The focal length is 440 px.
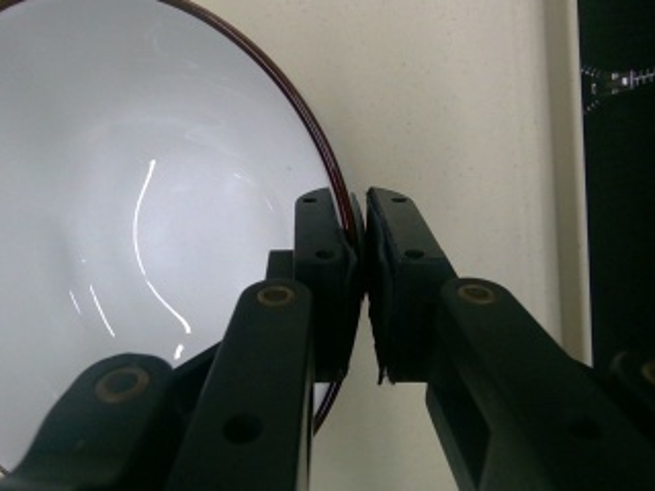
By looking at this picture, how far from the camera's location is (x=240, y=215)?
156 mm

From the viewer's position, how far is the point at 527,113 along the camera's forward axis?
0.156 metres

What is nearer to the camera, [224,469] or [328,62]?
[224,469]

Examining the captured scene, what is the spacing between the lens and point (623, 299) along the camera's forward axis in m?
0.166

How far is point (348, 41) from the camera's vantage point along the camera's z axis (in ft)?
0.509

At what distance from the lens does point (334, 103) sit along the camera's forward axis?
15.9 centimetres

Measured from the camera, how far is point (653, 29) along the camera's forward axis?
15.3 centimetres

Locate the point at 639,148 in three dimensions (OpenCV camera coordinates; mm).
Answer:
(112, -35, 159)

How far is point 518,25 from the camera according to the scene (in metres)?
0.152

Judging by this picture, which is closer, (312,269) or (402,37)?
(312,269)

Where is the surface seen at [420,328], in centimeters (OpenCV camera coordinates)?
(1.7, 1.5, 8.2)

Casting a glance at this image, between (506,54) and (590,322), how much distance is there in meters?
0.103

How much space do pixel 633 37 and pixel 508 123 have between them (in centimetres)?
5.1

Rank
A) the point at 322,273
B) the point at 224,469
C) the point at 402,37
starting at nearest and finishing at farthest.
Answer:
the point at 224,469 → the point at 322,273 → the point at 402,37

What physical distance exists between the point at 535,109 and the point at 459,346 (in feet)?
0.396

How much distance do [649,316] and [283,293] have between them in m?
0.157

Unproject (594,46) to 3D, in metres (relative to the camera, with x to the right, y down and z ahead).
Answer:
(0.093, -0.070, 0.155)

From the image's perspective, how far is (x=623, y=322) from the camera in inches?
6.57

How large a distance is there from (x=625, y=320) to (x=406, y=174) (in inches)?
3.91

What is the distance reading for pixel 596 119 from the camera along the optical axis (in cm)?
15.9

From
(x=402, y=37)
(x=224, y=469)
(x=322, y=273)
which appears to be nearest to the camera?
(x=224, y=469)
